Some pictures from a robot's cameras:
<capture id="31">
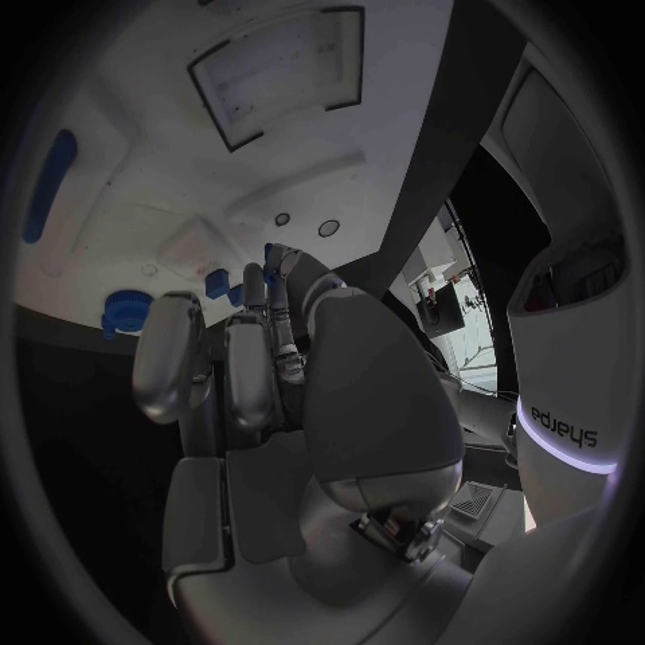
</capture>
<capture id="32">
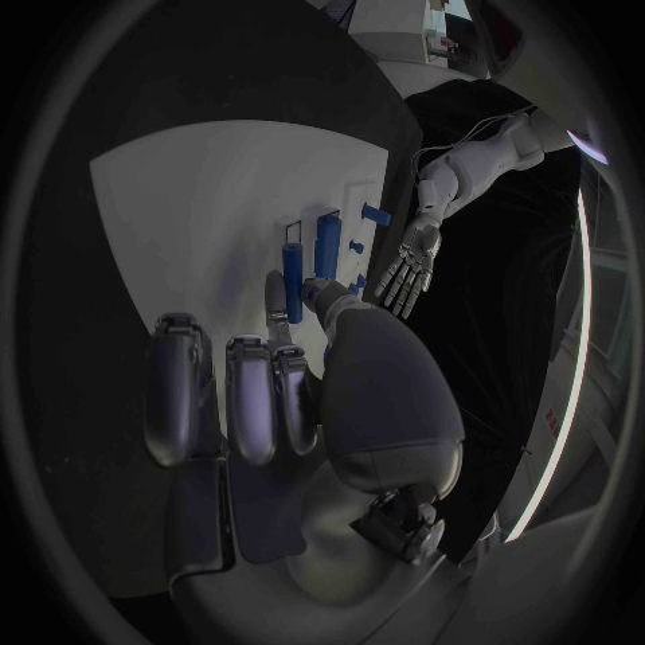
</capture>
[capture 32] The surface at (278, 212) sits 14.0cm from the camera.
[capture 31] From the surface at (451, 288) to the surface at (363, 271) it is 158.7cm.
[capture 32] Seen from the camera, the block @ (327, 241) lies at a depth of 16.9cm.
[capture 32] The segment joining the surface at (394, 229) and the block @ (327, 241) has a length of 45.2cm.
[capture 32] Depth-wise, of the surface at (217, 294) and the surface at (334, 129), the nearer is the surface at (217, 294).
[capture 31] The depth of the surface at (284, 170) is 10.4cm.
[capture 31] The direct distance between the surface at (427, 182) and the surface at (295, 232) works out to 15.7cm.
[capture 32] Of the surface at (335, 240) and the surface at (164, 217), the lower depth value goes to the surface at (164, 217).
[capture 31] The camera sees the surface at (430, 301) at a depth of 159.2cm.
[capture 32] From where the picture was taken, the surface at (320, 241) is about 17.0cm away.
